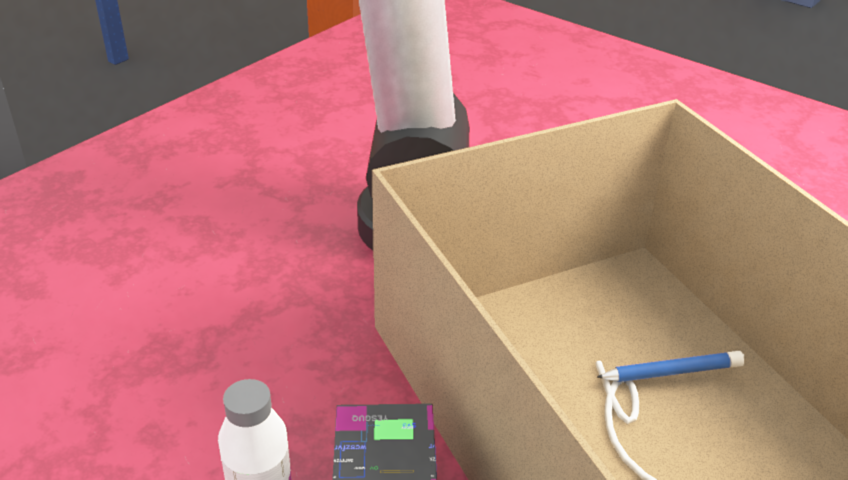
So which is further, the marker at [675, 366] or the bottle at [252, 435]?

marker

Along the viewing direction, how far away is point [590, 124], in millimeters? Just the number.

782

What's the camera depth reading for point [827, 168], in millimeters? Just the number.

1047

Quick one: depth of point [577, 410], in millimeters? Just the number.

738

